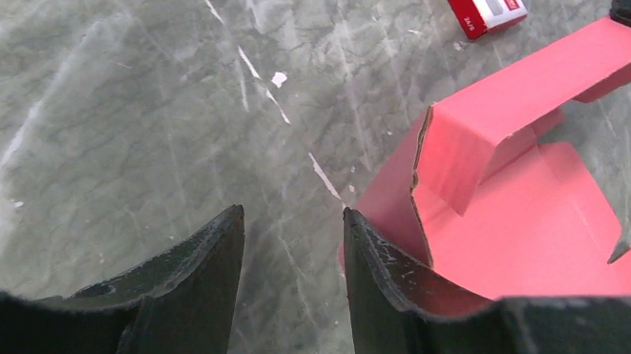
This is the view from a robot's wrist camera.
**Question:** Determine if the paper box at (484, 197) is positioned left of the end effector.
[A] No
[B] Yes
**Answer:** A

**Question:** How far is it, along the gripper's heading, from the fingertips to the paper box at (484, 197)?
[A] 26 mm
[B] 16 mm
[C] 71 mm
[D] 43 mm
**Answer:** D

